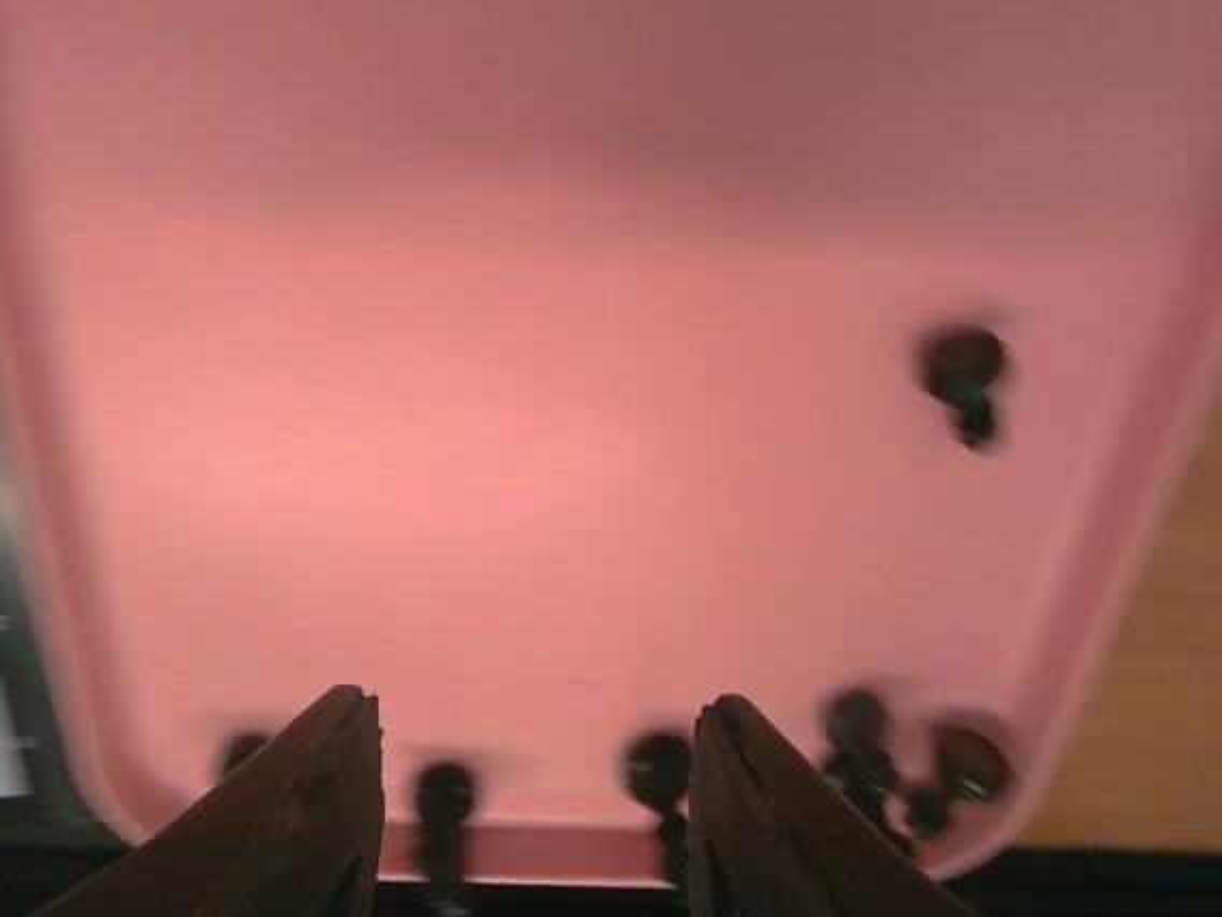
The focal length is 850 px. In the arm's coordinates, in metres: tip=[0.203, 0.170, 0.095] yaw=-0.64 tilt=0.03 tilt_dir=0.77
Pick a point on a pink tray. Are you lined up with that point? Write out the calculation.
Pink tray: pixel (455, 298)
Going straight down, the gripper lands at: (545, 445)
Gap right in the image ≈ -0.016 m
Gap up in the image ≈ 0.030 m
Image right, in the arm's axes = (cos(yaw), sin(yaw)) = (cos(-0.64), sin(-0.64)) = (0.802, -0.597)
Image up, in the arm's axes = (-sin(yaw), cos(yaw)) = (0.597, 0.802)
Move = gap right * image right + gap up * image up = -0.016 * (0.802, -0.597) + 0.030 * (0.597, 0.802) = (0.005, 0.034) m
Target = tip + move = (0.203, 0.170) + (0.005, 0.034) = (0.208, 0.204) m
Length of the move = sqrt(0.005^2 + 0.034^2) = 0.034 m
Lined up (within 0.02 m)? 0.034 >= 0.02, so no
